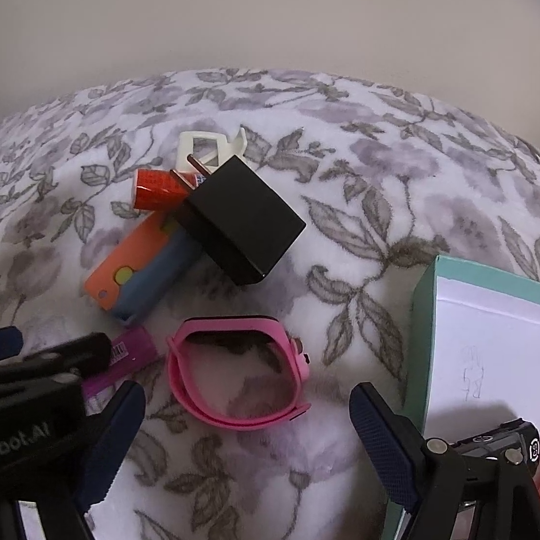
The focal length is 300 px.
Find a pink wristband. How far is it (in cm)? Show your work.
Position in the image: (184, 388)
Endpoints: (169, 375), (308, 371)
Apparent span = √((308 - 169)² + (375 - 371)²) = 139 px
Real span ≈ 5.9 cm
Depth = focal length × real span / apparent span = 300 × 5.9 / 139 = 12.7 cm
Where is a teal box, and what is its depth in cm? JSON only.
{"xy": [501, 346], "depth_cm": 11.6}
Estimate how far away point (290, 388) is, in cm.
12.9
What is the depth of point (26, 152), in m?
0.29
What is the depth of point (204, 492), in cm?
11.2
